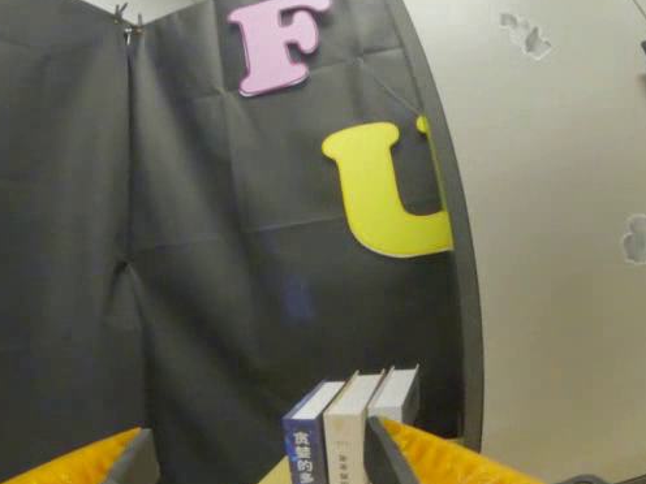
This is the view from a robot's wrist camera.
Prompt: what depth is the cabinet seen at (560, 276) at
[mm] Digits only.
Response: 322

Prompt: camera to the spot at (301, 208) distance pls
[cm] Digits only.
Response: 91.8

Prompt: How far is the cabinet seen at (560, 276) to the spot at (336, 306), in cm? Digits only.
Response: 61.6

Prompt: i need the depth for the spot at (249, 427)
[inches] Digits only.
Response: 37.7

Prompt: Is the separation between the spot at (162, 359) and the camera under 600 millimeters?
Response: nope

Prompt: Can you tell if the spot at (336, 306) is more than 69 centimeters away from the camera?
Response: yep

